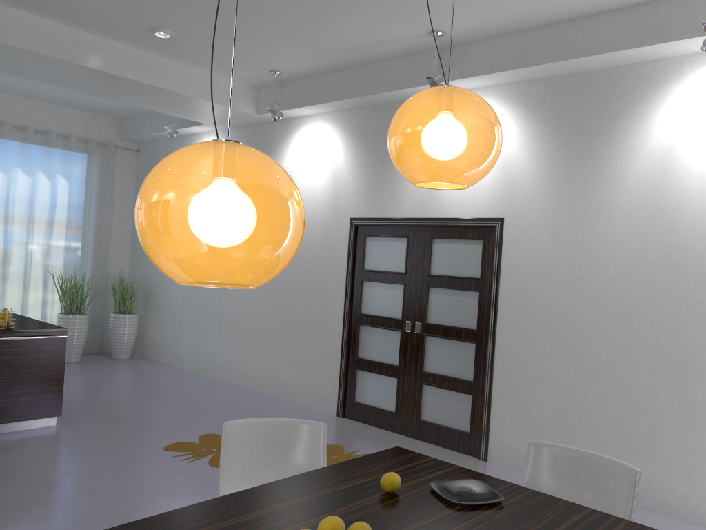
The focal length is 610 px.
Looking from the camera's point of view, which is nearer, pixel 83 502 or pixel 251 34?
pixel 83 502

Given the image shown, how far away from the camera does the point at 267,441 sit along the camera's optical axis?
9.75 feet

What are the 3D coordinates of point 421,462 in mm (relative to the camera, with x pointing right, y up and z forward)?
(288, -826, 2566)

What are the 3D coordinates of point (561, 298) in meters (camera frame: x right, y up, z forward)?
(1.63, -0.26, 4.79)

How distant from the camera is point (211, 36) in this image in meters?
5.40

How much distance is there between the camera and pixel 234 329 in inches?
298

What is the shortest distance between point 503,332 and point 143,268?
5955 millimetres

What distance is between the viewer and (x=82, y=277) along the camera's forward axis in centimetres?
834

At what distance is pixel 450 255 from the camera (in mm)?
5538

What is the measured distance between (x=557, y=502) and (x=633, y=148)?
123 inches

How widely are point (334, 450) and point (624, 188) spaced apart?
122 inches

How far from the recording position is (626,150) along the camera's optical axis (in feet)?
14.8

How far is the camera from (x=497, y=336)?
5144 mm

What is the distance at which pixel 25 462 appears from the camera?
442 cm

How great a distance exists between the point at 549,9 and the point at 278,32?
7.20 feet

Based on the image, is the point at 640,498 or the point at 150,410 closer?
the point at 640,498

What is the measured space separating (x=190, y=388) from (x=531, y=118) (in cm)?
480

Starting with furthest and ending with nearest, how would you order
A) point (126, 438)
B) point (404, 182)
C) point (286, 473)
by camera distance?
1. point (404, 182)
2. point (126, 438)
3. point (286, 473)

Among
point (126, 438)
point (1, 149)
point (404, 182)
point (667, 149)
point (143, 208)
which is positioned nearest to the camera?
point (143, 208)

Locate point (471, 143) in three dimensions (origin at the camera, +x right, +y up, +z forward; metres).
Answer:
(0.34, 0.35, 1.77)

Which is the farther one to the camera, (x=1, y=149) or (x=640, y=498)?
(x=1, y=149)

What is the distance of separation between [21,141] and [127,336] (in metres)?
2.96

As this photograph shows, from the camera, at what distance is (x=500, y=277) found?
5148 millimetres
